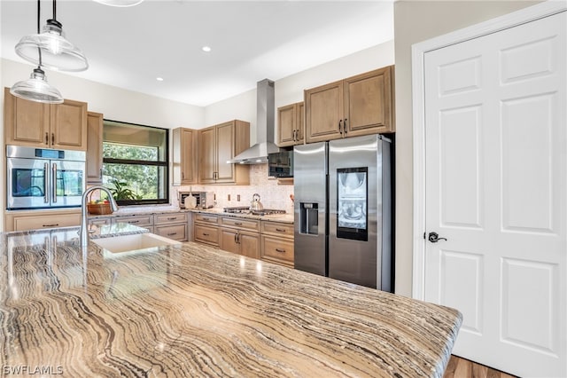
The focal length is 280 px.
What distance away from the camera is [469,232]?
1.97 meters

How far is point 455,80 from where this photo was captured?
2041 millimetres

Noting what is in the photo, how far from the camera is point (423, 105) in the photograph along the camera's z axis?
2.18m

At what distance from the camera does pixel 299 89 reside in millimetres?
3992

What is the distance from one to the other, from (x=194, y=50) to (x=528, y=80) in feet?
10.5

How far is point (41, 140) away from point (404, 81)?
13.3ft

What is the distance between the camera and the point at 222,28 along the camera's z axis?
288 cm

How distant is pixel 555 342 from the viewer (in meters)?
1.70

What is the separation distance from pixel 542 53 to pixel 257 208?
140 inches

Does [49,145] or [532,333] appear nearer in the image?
[532,333]

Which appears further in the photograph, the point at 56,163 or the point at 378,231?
the point at 56,163

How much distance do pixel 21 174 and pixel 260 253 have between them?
2.92 m

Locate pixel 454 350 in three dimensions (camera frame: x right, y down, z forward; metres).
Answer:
(1.26, 1.18, 2.05)

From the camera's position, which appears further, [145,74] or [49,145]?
[145,74]

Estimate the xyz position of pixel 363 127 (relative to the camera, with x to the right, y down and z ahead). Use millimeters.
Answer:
(757, -581, 2625)

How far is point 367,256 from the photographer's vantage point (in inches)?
98.7

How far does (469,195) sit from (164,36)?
3284 mm

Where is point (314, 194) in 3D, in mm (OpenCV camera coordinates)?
(328, 60, 2902)

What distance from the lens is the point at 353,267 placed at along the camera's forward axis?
261 cm

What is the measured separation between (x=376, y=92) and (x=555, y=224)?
1.62m

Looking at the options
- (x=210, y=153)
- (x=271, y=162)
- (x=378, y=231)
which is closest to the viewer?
(x=378, y=231)

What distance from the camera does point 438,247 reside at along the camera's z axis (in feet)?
6.96

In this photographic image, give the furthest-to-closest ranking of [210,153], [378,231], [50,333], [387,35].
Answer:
[210,153], [387,35], [378,231], [50,333]
